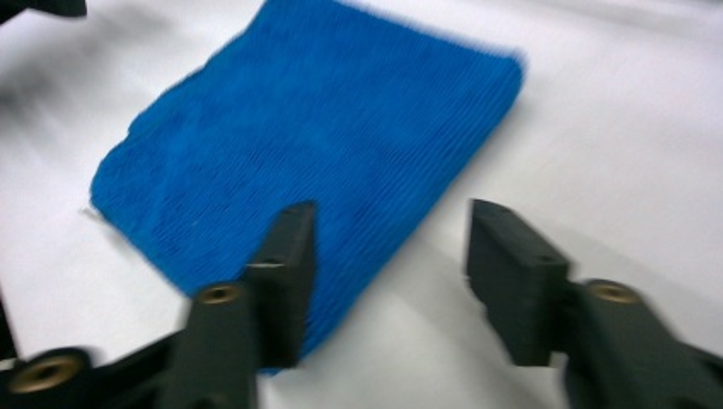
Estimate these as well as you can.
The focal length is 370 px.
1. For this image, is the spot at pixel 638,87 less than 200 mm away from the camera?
yes
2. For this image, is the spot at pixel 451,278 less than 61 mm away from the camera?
no
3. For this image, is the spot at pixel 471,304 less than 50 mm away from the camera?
no
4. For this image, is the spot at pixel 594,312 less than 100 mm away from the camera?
yes
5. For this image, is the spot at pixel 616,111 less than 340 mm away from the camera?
yes
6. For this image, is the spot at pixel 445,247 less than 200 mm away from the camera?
yes
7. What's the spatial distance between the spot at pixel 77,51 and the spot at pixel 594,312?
about 378 mm
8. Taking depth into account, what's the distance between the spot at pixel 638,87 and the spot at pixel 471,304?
about 113 mm
